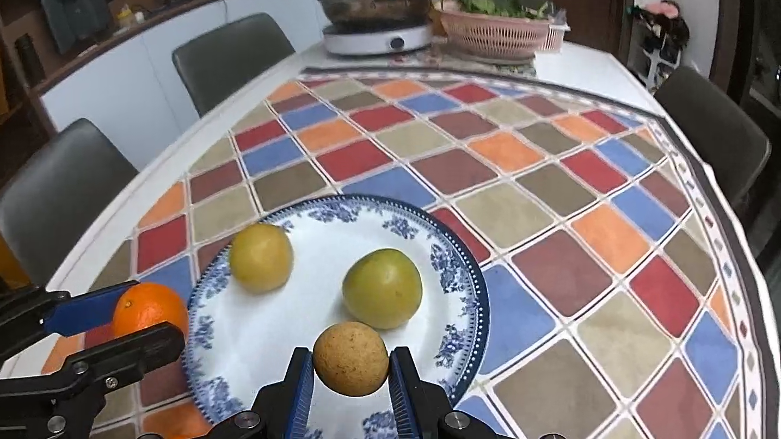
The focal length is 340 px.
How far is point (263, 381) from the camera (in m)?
0.203
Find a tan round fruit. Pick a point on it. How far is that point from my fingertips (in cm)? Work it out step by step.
Where the fingertips would meet: pixel (353, 359), depth ≈ 12.9 cm
Tan round fruit: pixel (350, 354), depth ≈ 11.1 cm
Forward = object depth − fingertip depth = 11.1 − 12.9 = -1.8 cm
Right of the fingertips ≈ -0.1 cm
Down from the fingertips ≈ -0.7 cm
Total distance = √(forward² + right² + down²) = √((-1.8)² + (-0.1)² + (-0.7)²) = 1.9 cm
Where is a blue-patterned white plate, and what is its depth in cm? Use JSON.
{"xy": [244, 338], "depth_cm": 22.7}
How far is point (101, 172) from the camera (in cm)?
63.0
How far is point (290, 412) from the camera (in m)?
0.083
